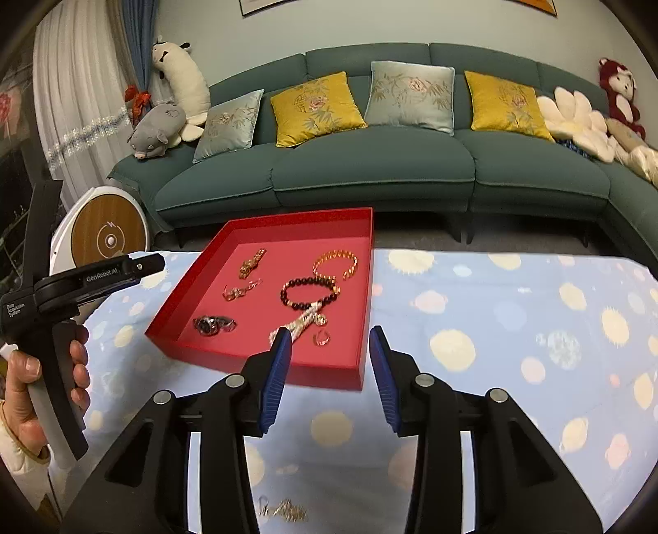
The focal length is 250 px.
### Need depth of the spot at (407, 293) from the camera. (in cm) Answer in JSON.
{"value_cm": 27.3}

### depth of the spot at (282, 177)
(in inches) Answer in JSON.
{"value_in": 32.7}

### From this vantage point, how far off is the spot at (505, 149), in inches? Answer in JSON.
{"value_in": 25.6}

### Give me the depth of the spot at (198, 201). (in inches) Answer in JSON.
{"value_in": 36.9}

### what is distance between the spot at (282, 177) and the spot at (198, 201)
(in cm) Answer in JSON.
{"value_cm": 40.2}

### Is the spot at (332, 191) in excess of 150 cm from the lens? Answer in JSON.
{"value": false}

